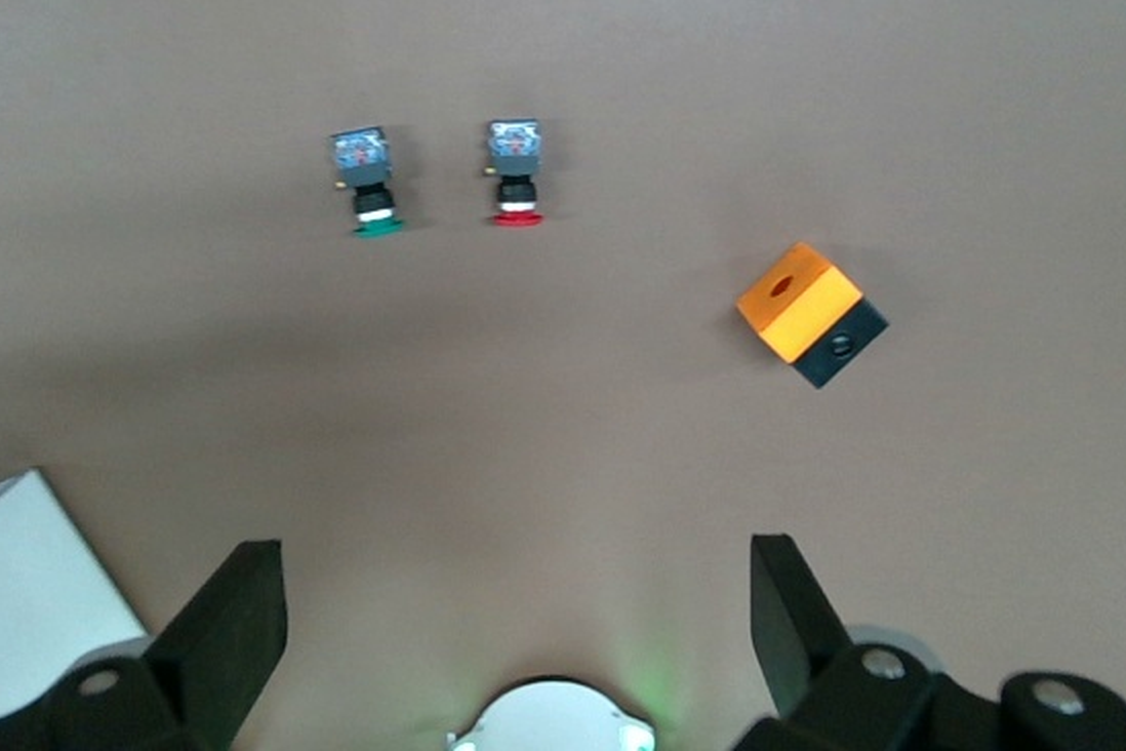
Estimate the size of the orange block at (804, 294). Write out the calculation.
Actual size ~ 6.9 cm
Opposite edges: (762, 335), (833, 267)
Size in pixels = sqrt((833 - 762)**2 + (335 - 267)**2) = 98 px
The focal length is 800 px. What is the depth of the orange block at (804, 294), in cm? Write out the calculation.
Distance from the camera = focal length * actual size / size in pixels = 800 * 6.9 / 98 = 56.3 cm
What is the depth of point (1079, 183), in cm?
62.4
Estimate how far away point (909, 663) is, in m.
0.103
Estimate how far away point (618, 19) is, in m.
0.578
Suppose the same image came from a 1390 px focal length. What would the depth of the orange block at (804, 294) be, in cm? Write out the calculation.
Distance from the camera = focal length * actual size / size in pixels = 1390 * 6.9 / 98 = 97.9 cm
